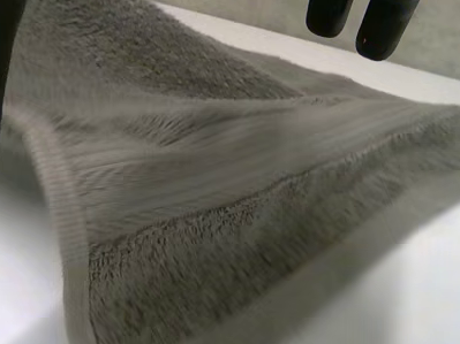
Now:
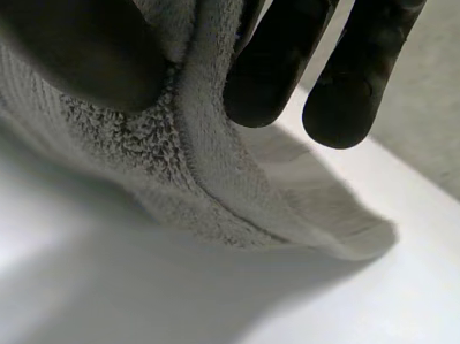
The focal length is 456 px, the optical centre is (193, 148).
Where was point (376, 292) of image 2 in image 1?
out of view
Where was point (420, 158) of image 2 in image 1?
out of view
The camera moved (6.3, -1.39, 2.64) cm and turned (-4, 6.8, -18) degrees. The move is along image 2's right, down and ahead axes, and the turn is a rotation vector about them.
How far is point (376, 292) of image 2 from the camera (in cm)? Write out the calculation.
In image 1: out of view, so can't triangulate
Depth by eye ≈ 29.5 cm
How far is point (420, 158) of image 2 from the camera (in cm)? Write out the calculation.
In image 1: out of view, so can't triangulate
Depth by eye ≈ 57.8 cm
